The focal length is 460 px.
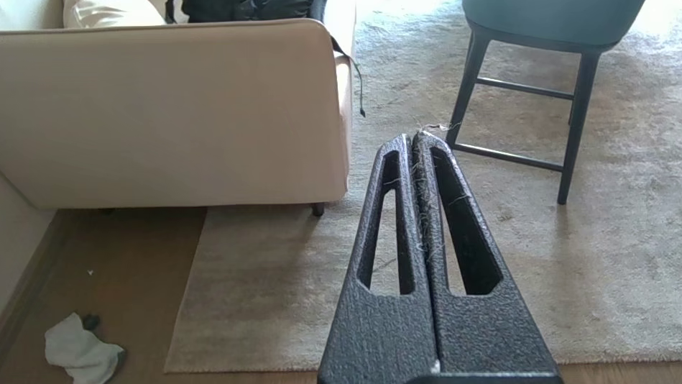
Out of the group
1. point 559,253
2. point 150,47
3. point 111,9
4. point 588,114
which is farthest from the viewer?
point 588,114

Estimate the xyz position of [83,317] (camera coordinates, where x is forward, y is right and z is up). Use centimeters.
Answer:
(125.6, -65.9, -32.0)

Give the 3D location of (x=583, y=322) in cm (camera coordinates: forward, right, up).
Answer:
(111.6, 59.8, -32.2)

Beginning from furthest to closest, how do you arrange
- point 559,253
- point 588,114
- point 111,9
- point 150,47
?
point 588,114
point 559,253
point 111,9
point 150,47

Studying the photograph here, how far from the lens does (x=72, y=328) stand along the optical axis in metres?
1.214

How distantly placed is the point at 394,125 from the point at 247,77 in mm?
755

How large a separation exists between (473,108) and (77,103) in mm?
1199

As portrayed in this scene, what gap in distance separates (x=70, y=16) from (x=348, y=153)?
70.8 centimetres

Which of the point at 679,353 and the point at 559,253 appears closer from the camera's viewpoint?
the point at 679,353

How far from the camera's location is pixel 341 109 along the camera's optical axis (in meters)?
1.048

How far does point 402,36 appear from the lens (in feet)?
6.340

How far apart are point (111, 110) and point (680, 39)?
209.7 cm

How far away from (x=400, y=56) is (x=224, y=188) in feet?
3.265

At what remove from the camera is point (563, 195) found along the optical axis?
1.311 metres

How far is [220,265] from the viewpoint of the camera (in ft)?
4.301

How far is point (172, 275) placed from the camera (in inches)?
51.67

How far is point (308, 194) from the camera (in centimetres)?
121.6

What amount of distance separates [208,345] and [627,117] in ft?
4.932

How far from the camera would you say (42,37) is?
88.5cm

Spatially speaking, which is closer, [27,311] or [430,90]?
[27,311]

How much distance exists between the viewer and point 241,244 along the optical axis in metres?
1.345

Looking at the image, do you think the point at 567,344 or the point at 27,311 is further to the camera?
the point at 27,311

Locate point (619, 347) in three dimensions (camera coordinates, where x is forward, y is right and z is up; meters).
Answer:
(1.073, 0.666, -0.372)
